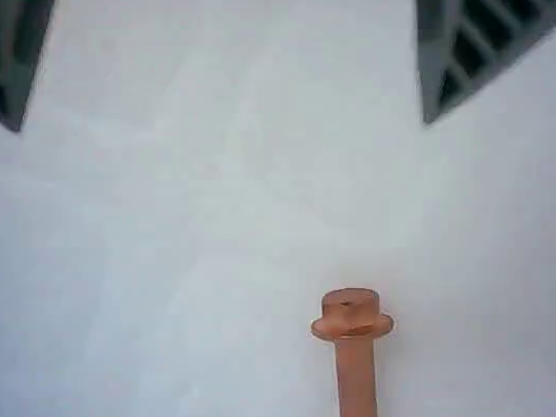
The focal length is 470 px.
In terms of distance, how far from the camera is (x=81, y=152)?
30.0 cm

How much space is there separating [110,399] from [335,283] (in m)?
0.147

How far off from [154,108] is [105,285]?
11.8cm

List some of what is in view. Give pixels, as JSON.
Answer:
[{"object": "orange bolt", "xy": [350, 382]}]

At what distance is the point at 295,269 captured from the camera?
11.32 inches

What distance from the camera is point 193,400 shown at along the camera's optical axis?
0.268 metres

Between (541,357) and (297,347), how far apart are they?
0.459 ft

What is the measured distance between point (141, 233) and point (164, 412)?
0.346 ft

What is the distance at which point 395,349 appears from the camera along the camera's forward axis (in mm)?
278

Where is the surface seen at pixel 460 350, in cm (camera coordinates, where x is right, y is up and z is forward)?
(10.5, -8.2, 27.9)

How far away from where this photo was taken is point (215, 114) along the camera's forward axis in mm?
310

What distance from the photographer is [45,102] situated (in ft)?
1.006

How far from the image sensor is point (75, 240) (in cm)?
28.8

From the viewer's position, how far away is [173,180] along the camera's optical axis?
0.980 ft

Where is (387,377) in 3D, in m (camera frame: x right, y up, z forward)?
(0.063, -0.097, 0.274)
